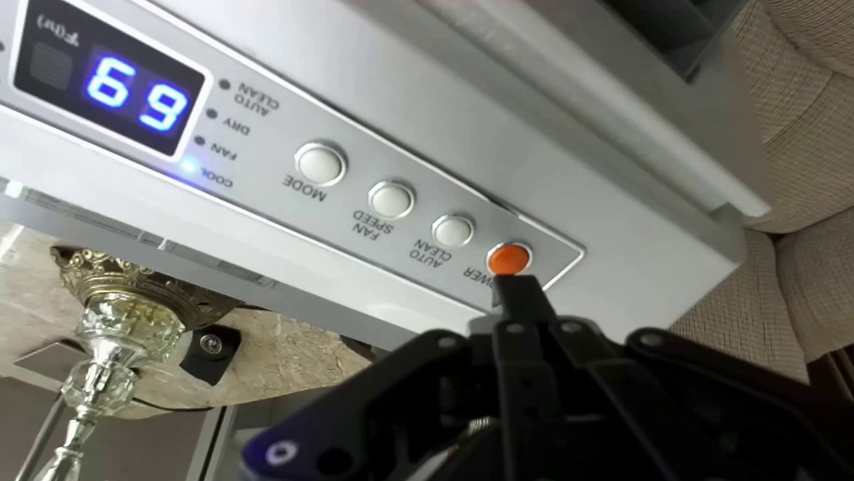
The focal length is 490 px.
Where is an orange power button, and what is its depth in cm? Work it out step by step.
Pixel: (508, 257)
Edge pixels: (486, 259), (531, 259)
Size in the image = 531 - 486 = 45 px
Real size ~ 1.8 cm
Distance from the camera = focal length * real size / size in the image = 490 * 1.8 / 45 = 19.6 cm
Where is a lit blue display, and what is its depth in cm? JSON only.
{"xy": [127, 92], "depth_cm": 13.5}
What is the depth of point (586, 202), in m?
0.177
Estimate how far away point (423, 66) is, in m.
0.140
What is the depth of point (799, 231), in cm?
71.0
